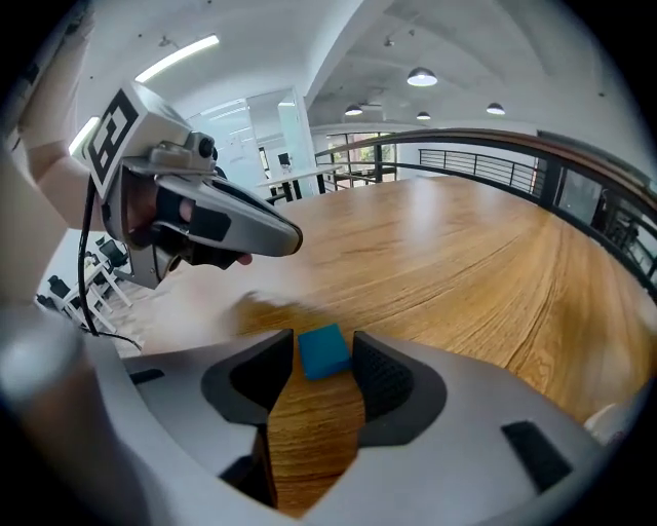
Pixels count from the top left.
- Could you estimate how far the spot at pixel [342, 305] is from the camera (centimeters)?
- Approximately 13.9 cm.
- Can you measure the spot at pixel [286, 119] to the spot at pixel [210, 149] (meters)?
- Around 3.832 m.
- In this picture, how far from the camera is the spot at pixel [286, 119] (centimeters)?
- Roughly 260.3 cm from the viewpoint.
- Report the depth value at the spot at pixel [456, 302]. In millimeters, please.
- Roughly 115 mm.
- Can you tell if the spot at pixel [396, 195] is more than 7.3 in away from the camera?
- yes
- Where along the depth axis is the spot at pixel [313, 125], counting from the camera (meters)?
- The camera is 4.606 m from the spot at pixel [313, 125].
